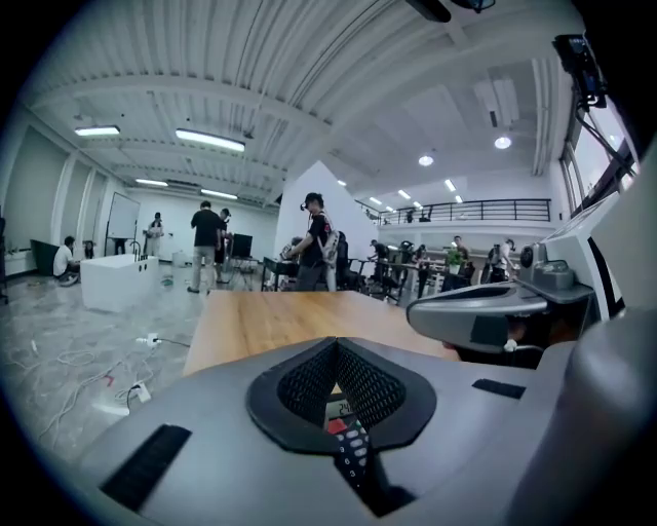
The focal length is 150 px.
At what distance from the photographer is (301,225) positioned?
3.22m

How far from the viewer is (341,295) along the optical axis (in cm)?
106.2

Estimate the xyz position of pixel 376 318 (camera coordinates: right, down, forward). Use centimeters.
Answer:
(20.3, 27.0, 68.6)

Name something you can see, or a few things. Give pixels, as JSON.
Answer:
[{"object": "calculator", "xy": [349, 439]}, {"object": "white box", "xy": [119, 279]}]

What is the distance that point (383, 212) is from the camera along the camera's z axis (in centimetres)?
653.9

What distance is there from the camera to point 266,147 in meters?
2.50

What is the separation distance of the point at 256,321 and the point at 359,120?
2.26 metres

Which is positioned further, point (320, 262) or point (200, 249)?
point (200, 249)

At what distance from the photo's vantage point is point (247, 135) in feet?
5.57

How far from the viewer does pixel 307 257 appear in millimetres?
1723

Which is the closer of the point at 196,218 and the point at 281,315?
the point at 281,315

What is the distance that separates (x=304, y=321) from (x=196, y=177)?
570.0 centimetres

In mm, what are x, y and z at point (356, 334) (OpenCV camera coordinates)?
(84, 258, 514)

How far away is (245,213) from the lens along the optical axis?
5.10 m

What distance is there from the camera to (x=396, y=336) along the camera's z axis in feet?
1.71

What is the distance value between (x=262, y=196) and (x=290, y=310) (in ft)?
17.66

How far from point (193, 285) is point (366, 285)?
3.66 m

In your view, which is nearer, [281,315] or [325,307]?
[281,315]
